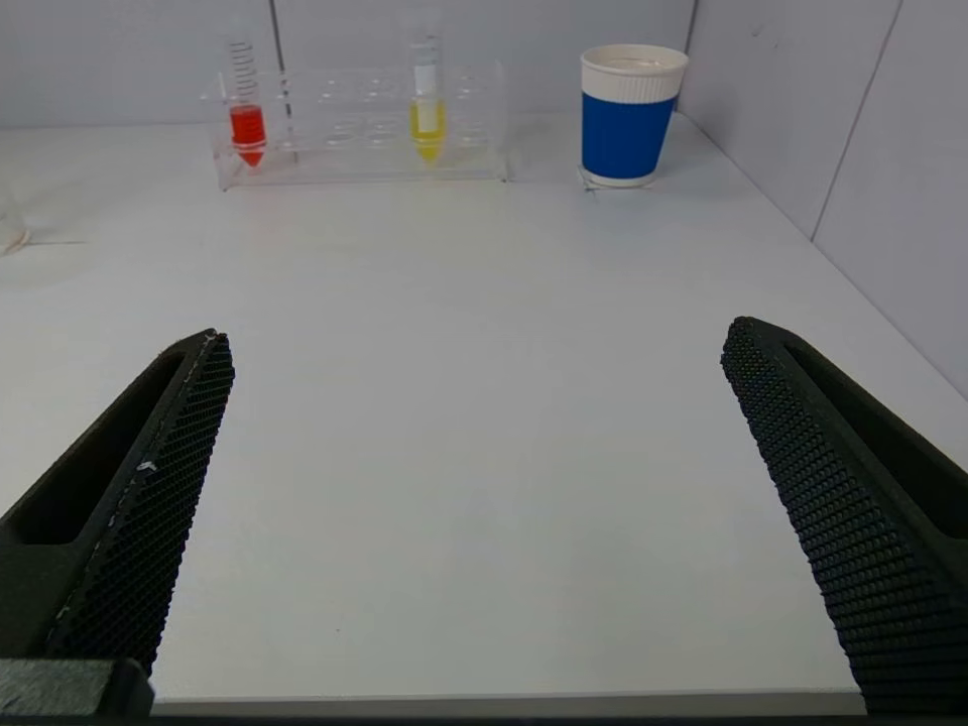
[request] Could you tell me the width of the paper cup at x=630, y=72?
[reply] 6.4 cm.
